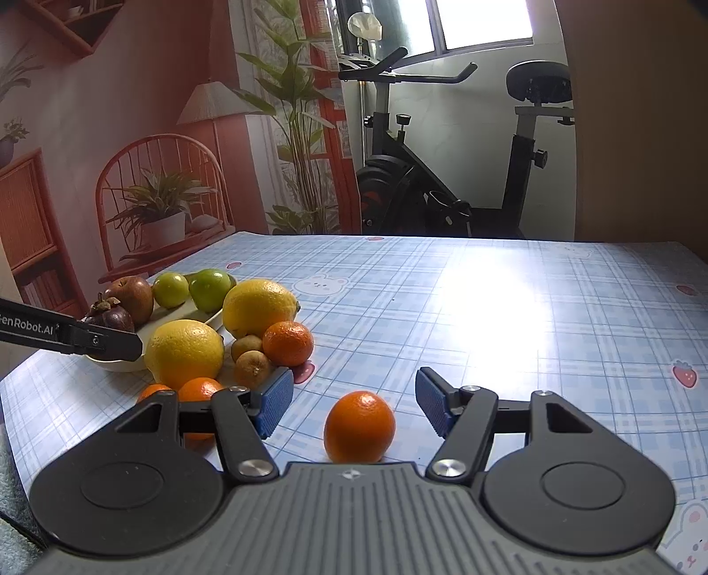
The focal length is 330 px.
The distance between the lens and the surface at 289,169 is 104.2 centimetres.
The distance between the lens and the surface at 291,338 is 23.3 centimetres.
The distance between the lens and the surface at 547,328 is 23.0 centimetres.
